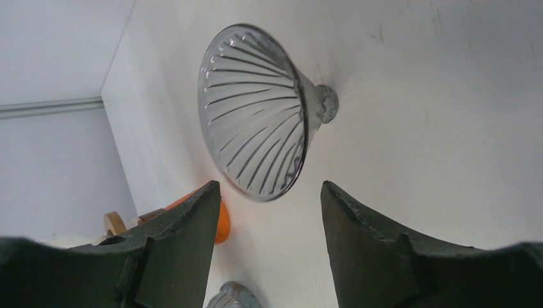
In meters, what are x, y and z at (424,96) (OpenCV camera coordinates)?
(0.093, -0.035, 0.168)

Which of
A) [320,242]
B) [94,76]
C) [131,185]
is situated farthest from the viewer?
[131,185]

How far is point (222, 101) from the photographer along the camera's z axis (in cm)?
20.6

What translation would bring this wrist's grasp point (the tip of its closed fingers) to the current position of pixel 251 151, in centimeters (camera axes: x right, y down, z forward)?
(-1.5, -1.9, 5.3)

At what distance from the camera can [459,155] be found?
162 mm

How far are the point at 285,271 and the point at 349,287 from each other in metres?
0.246

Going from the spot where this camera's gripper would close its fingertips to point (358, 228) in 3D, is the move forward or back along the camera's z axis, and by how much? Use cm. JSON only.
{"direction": "back", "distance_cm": 6.5}

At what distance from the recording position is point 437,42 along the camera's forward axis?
157mm

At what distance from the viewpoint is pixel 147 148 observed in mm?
612

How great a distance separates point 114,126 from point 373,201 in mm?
809

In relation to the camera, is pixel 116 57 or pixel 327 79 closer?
pixel 327 79

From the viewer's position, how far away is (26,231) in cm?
73.9

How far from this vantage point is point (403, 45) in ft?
0.560

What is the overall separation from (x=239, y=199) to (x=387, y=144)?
220mm

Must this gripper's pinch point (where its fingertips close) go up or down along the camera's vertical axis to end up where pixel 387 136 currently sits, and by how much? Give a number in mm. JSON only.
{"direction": "up", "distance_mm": 29}

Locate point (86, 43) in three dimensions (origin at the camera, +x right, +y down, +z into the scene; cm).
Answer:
(-38.5, -22.8, 56.2)

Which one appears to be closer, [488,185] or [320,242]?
[488,185]

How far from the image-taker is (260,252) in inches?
13.96

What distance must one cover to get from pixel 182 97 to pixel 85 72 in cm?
43.8

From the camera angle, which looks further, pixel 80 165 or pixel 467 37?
pixel 80 165

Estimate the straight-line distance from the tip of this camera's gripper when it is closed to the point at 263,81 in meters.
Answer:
0.081

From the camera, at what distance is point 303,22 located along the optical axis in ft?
0.729

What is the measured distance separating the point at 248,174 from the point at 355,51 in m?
0.116

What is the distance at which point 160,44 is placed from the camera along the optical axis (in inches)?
17.20

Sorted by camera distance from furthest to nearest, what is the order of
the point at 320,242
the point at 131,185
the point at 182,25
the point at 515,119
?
the point at 131,185 > the point at 182,25 > the point at 320,242 > the point at 515,119

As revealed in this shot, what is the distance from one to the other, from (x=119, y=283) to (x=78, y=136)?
3.226 ft

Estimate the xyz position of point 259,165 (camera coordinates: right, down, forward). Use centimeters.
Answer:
(-1.0, 0.8, 19.5)
